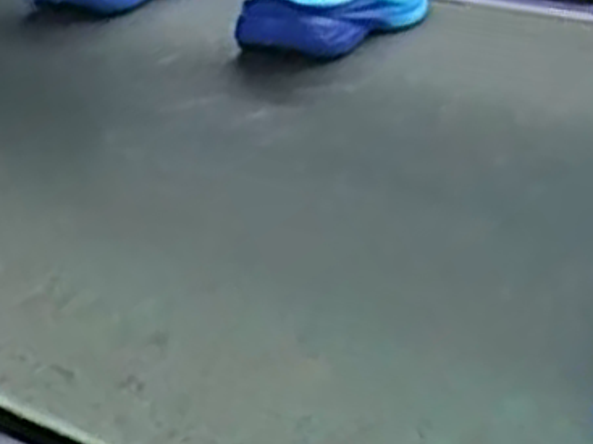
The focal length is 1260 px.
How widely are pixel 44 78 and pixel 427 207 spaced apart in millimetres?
336

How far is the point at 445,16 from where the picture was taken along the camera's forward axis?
1.014 metres

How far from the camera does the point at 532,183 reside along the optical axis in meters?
0.702

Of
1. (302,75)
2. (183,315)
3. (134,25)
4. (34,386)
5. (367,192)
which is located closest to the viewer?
(34,386)

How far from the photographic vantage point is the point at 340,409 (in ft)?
1.533

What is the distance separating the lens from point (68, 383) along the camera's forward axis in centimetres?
47.6

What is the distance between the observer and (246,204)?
2.157ft

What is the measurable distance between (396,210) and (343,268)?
0.272 ft

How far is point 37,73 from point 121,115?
121 millimetres

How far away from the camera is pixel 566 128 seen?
782mm

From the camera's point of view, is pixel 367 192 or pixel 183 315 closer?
pixel 183 315

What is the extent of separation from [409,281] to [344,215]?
0.260ft

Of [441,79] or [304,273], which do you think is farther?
[441,79]

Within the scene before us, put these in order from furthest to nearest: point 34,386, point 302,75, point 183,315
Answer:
1. point 302,75
2. point 183,315
3. point 34,386

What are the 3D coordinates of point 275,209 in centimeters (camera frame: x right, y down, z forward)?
(-1.1, -0.7, 65.3)

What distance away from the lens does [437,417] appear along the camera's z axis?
1.530ft

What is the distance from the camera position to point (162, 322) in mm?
530

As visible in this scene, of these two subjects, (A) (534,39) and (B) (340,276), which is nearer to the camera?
(B) (340,276)

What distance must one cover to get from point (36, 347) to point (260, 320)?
96 mm

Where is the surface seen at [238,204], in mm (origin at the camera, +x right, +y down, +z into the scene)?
(-30, -9, 659)

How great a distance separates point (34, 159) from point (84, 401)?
0.927ft

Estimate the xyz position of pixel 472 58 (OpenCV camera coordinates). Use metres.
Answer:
(0.124, -0.115, 0.912)

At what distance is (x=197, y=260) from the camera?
1.947 feet
